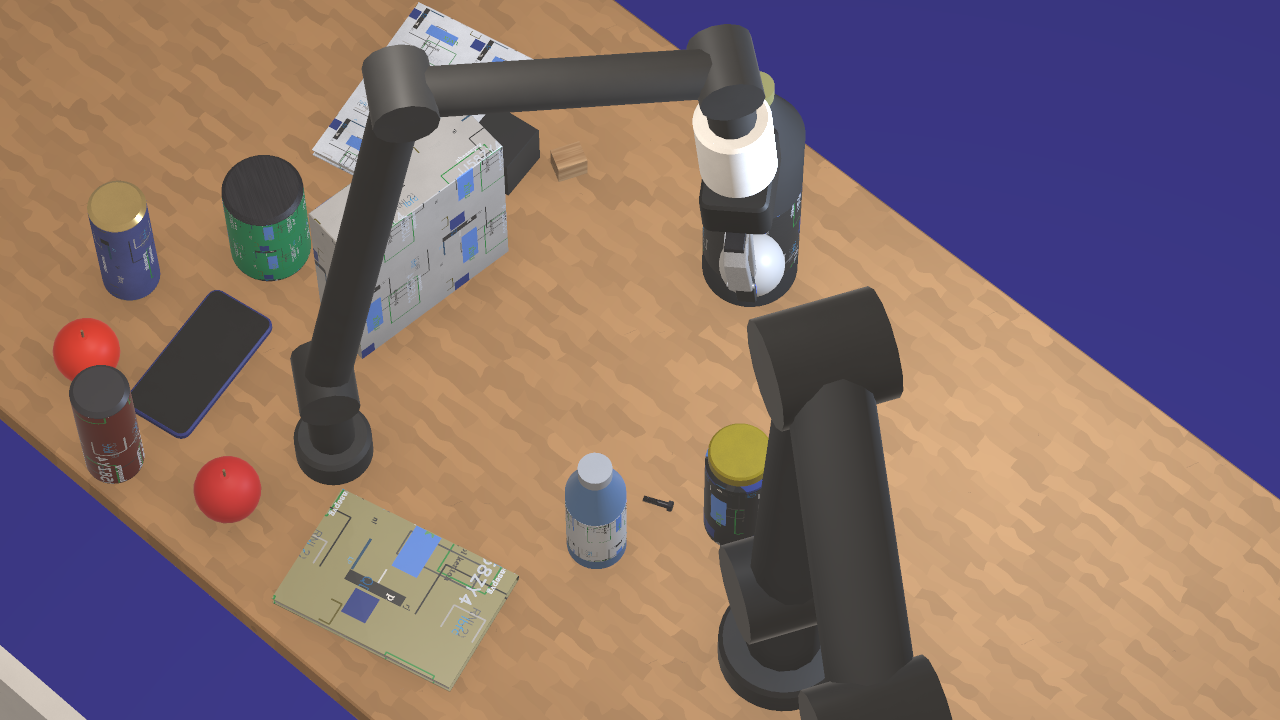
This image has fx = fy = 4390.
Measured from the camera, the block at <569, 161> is 406 centimeters away.
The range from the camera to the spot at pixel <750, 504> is 382 centimeters.
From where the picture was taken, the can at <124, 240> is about 392 centimeters away.
